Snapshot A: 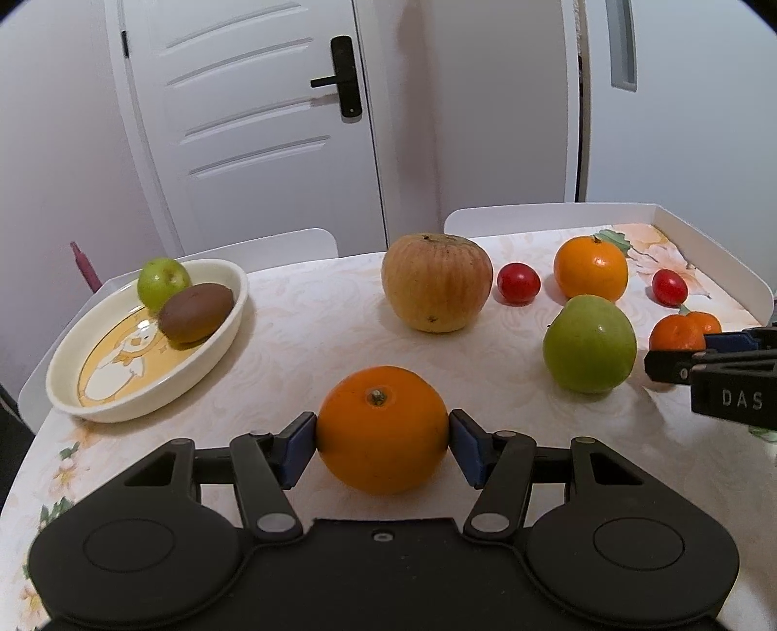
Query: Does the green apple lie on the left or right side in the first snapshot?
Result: right
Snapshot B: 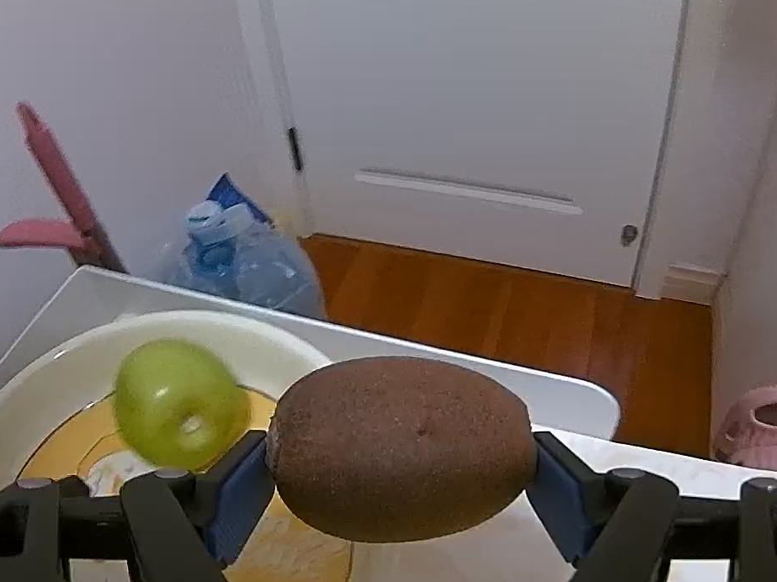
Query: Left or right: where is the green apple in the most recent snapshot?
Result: left
